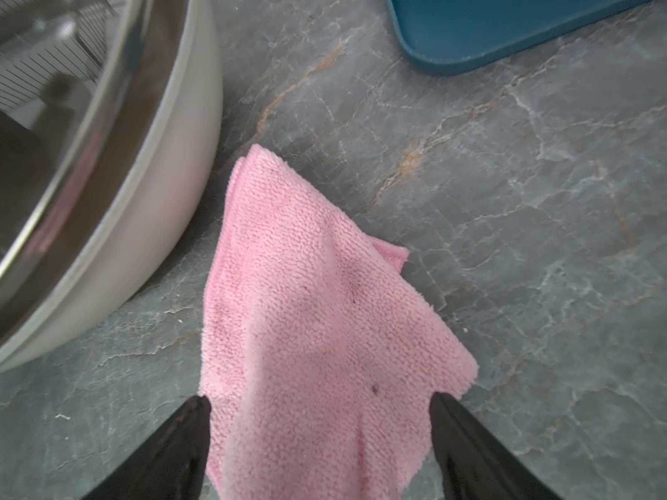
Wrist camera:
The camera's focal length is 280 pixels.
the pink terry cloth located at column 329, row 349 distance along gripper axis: 3.2 centimetres
